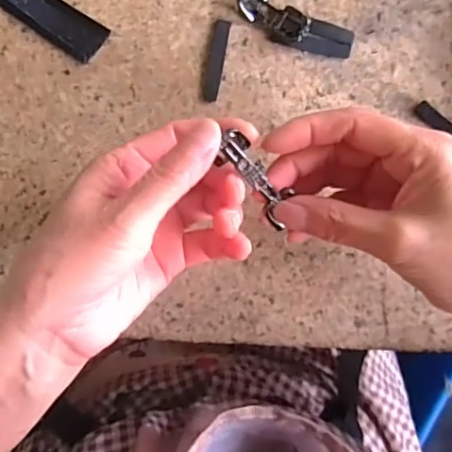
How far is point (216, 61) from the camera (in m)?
0.31
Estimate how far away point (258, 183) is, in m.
0.24
